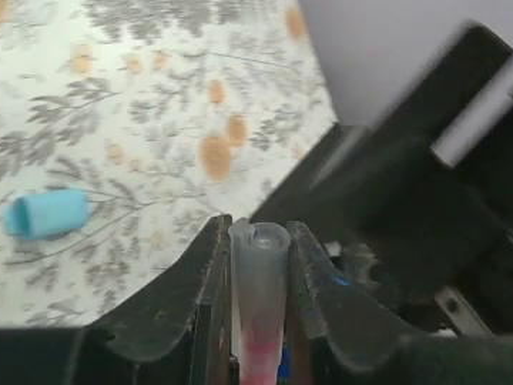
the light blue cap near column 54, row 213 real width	2.3 cm
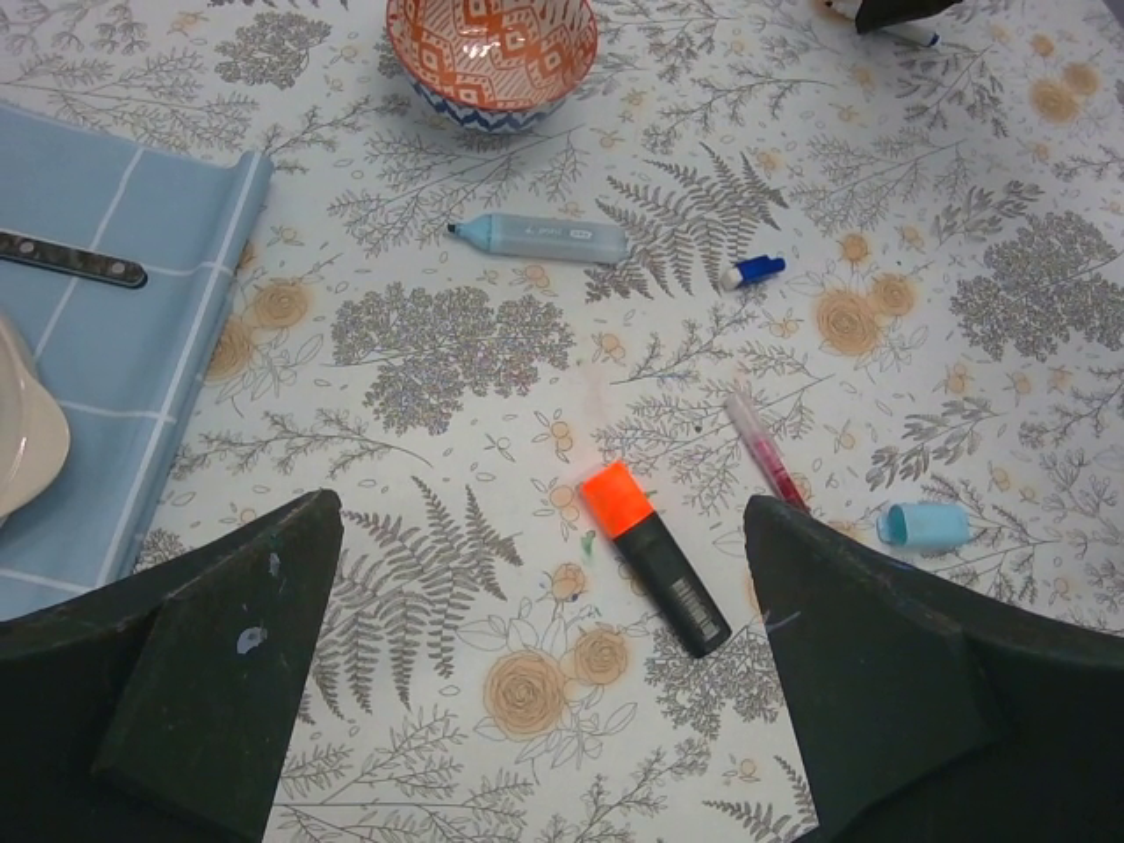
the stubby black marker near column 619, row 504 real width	2.5 cm
